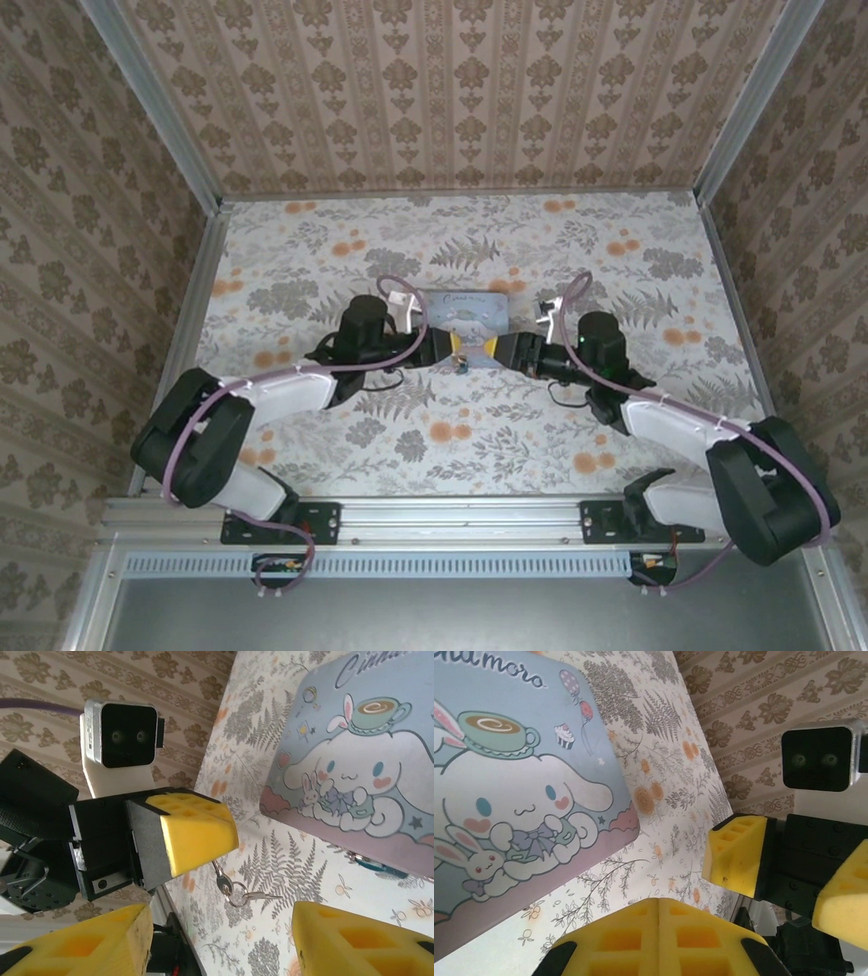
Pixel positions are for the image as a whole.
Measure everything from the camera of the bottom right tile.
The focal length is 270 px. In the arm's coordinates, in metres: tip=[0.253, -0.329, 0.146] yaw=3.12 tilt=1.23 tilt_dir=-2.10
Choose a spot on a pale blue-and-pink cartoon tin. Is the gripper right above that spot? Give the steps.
Pale blue-and-pink cartoon tin: at (509, 786)
Going straight down, the gripper lands at: (487, 933)
Gap right in the picture ≈ -0.041 m (measured parallel to the ground, though from here the point appears right of the landing spot)
Gap up in the picture ≈ 0.054 m
Picture right, in the arm's axes = (cos(yaw), sin(yaw)) = (cos(3.12), sin(3.12)) = (-1.000, 0.022)
Picture up, in the arm's axes = (-sin(yaw), cos(yaw)) = (-0.022, -1.000)
Move = gap right * picture right + gap up * picture up = -0.041 * (-1.000, 0.022) + 0.054 * (-0.022, -1.000) = (0.040, -0.055) m
Goal = tip + move = (0.253, -0.329) + (0.040, -0.055) = (0.293, -0.384) m
Length of the move = sqrt(0.040^2 + (-0.055)^2) = 0.068 m
Lined up (within 0.02 m)? 0.068 >= 0.02, so no
